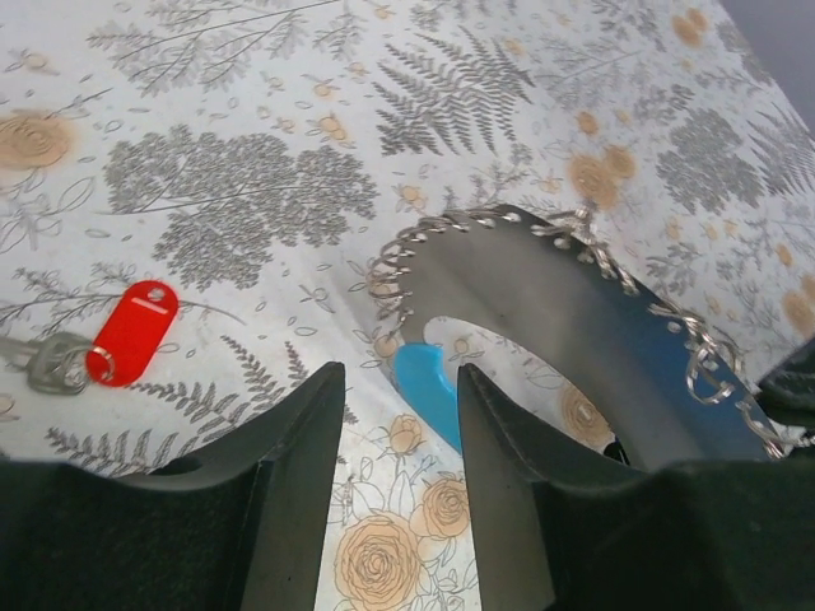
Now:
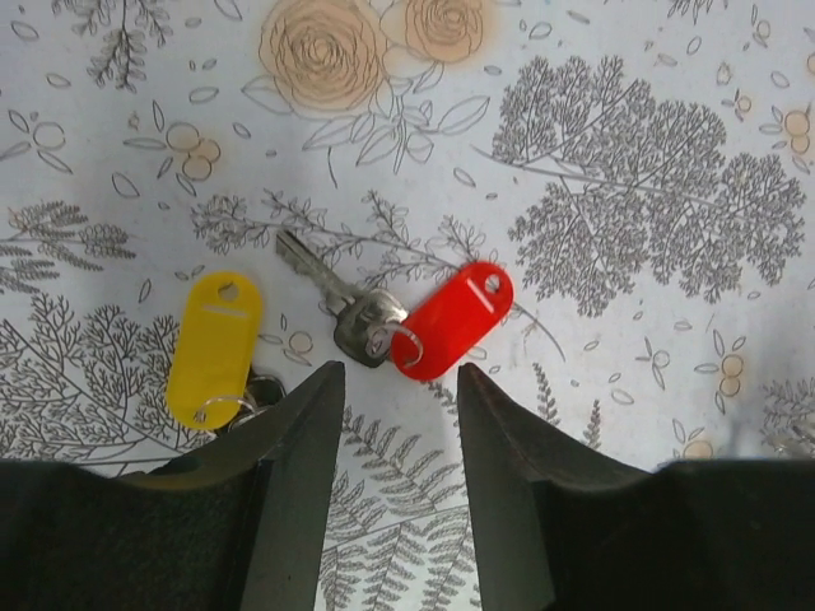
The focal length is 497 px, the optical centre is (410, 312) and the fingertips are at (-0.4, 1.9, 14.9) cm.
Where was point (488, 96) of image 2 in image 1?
[91, 176]
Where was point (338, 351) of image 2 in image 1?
[40, 395]
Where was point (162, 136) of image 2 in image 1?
out of view
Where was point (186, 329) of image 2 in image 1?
out of view
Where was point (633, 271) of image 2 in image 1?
[266, 246]
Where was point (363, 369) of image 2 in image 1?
[71, 398]
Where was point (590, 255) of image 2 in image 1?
[226, 248]
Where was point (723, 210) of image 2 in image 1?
[310, 187]
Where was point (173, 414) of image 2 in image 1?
out of view
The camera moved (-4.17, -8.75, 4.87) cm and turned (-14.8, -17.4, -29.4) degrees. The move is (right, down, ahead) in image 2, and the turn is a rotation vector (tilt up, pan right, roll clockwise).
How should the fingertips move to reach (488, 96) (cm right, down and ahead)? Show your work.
Match in image 1: (91, 176)
Lens distortion: small
Without the rotation = (91, 176) rotated by (14.8, 17.4, 29.4) degrees = (377, -57)
Shift in y = -57 − 96 = -153 px
Pixels from centre = -57 − 312 = -369 px
Depth = (focal length × move down − pixels from centre × move ahead) ÷ shift = (497 × (-8.75) − (-369) × 4.87) ÷ (-153) = (-4348.75 − (-1797.03)) ÷ (-153) = -2551.72 ÷ (-153) = 16.7 cm
Right of the camera = (x − centre x) × depth ÷ focal length = (488 − 410) × 16.7 ÷ 497 = 2.6 cm
Down from the camera = (y − centre y) × depth ÷ focal length = (96 − 312) × 16.7 ÷ 497 = -7.3 cm
Offset = (right, down, depth) − fingertips = (2.6, -7.3, 16.7) − (-0.4, 1.9, 14.9) = (3.0, -9.2, 1.8) cm
If I closed now, would that point be between the fingertips? no
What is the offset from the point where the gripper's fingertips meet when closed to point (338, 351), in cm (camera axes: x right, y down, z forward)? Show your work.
Match in image 1: (40, 395)
Lens distortion: small
Without the rotation = (40, 395) rotated by (14.8, 17.4, 29.4) degrees = (260, 134)
Shift in y = 134 − 351 = -217 px
Pixels from centre = 134 − 312 = -178 px
Depth = (focal length × move down − pixels from centre × move ahead) ÷ shift = (497 × (-8.75) − (-178) × 4.87) ÷ (-217) = (-4348.75 − (-866.86)) ÷ (-217) = -3481.89 ÷ (-217) = 16.0 cm
Right of the camera = (x − centre x) × depth ÷ focal length = (338 − 410) × 16.0 ÷ 497 = -2.3 cm
Down from the camera = (y − centre y) × depth ÷ focal length = (351 − 312) × 16.0 ÷ 497 = 1.3 cm
Offset = (right, down, depth) − fingertips = (-2.3, 1.3, 16.0) − (-0.4, 1.9, 14.9) = (-1.9, -0.6, 1.1) cm
If I closed now, would that point be between the fingertips? maybe
